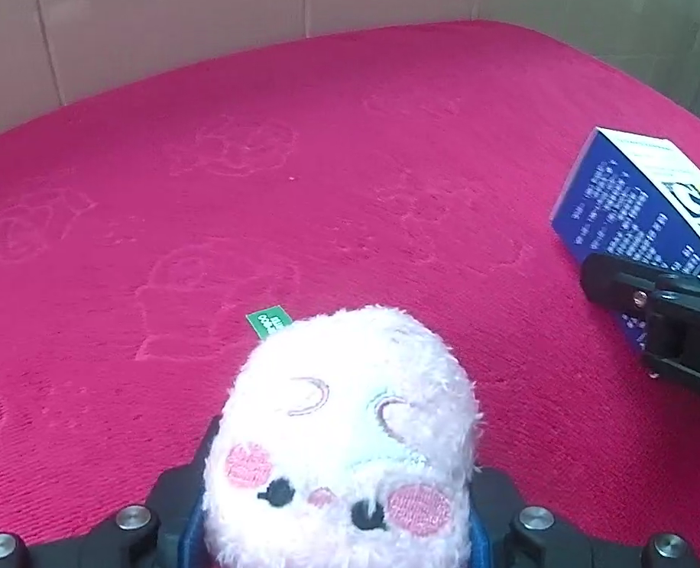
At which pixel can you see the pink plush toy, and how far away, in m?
[345, 476], 0.079 m
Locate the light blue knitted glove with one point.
Not in the image
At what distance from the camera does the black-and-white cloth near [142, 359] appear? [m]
No black-and-white cloth in view
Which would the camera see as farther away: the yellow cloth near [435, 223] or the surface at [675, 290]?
Not in view
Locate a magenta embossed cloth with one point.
[111, 215]
